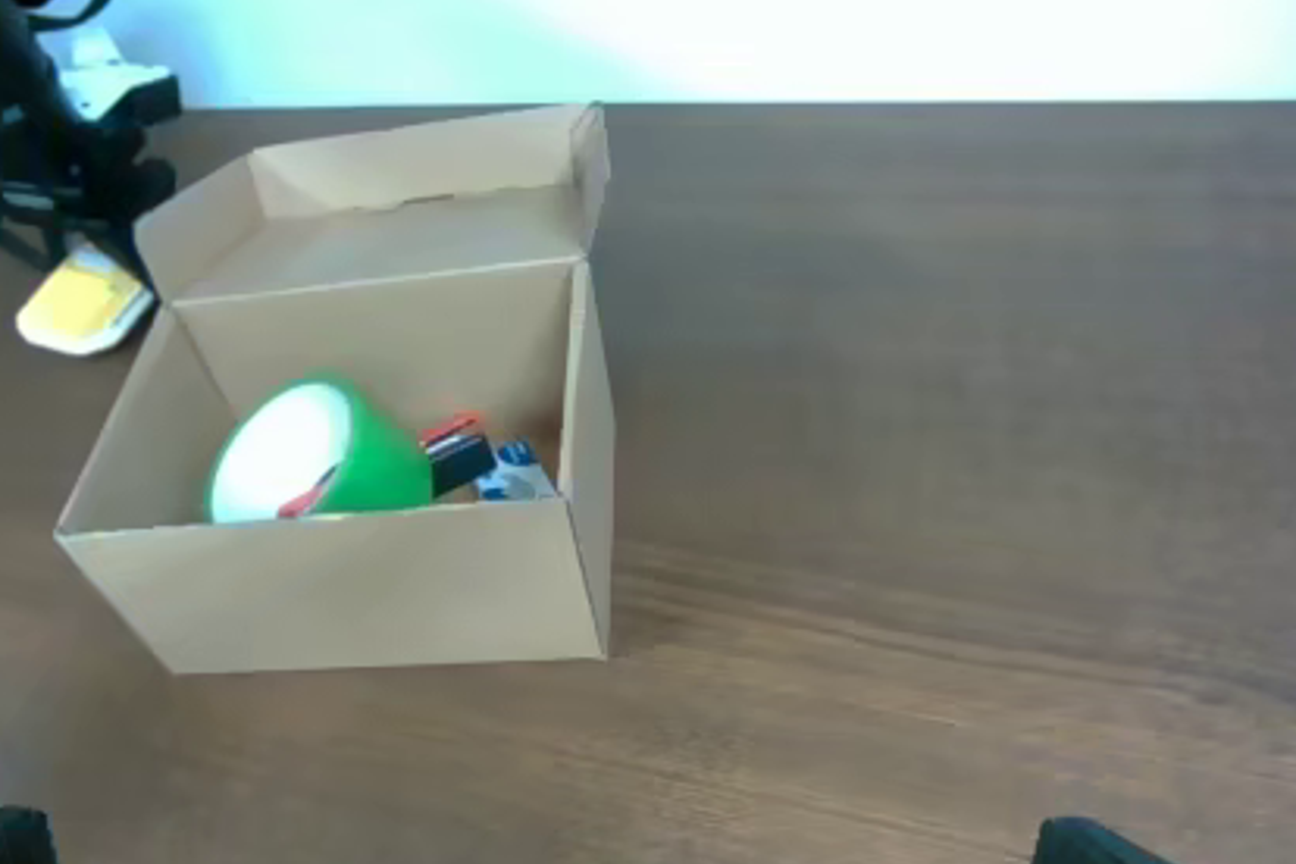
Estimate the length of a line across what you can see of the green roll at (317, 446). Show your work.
Real size ≈ 8.3 cm
Edge pixels: (221, 454), (415, 438)
Size in pixels = √((415 − 221)² + (454 − 438)²) = 195 px
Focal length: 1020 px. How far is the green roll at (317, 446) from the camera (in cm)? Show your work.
Distance from the camera = focal length × real size ÷ size in pixels = 1020 × 8.3 ÷ 195 = 43.4 cm
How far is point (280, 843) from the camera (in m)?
0.38
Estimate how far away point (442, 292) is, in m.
0.44
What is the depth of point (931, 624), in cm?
39.6
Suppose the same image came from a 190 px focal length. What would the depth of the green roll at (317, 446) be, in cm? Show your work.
Distance from the camera = focal length × real size ÷ size in pixels = 190 × 8.3 ÷ 195 = 8.1 cm
